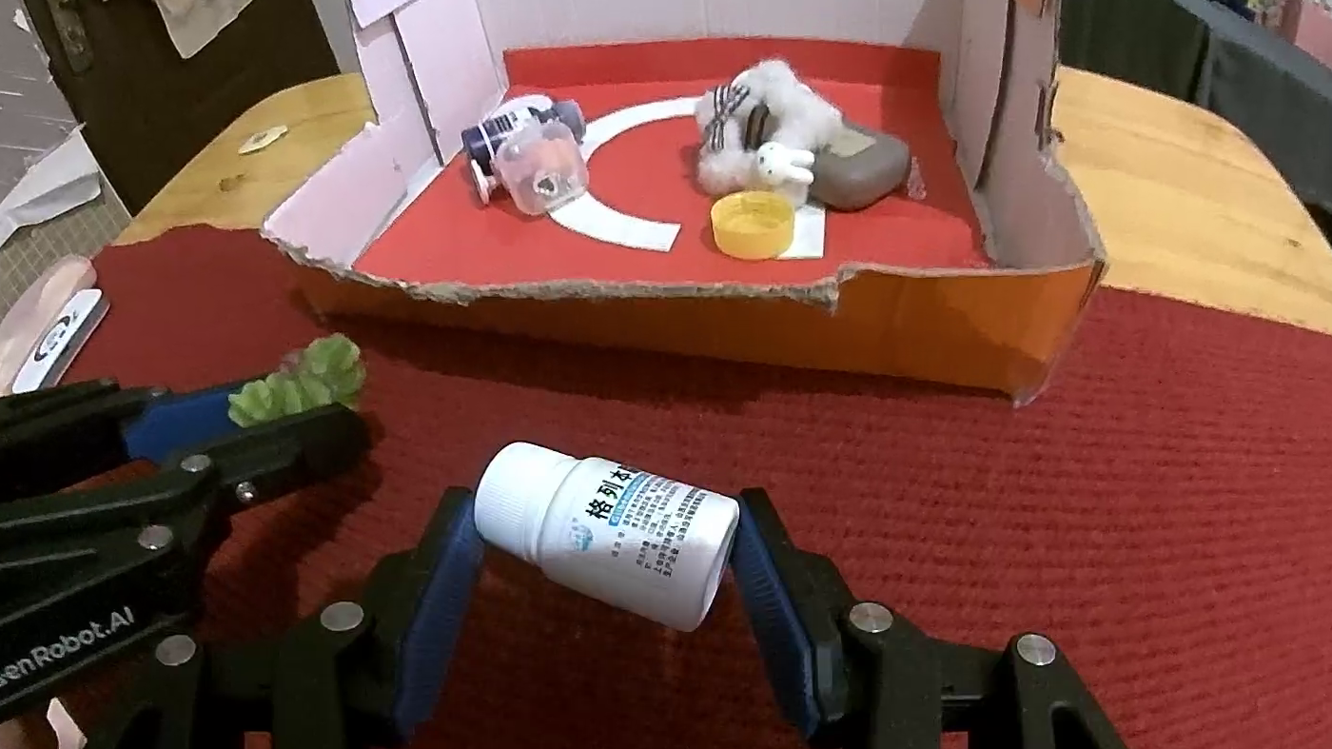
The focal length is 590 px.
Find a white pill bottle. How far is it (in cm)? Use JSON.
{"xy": [612, 530], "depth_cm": 9.9}
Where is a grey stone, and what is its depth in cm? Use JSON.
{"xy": [864, 168], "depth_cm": 19.9}
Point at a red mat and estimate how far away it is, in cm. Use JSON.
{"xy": [1083, 506], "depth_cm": 11.9}
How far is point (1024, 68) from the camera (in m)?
0.153
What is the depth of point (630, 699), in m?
0.118
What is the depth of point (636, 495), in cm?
10.2
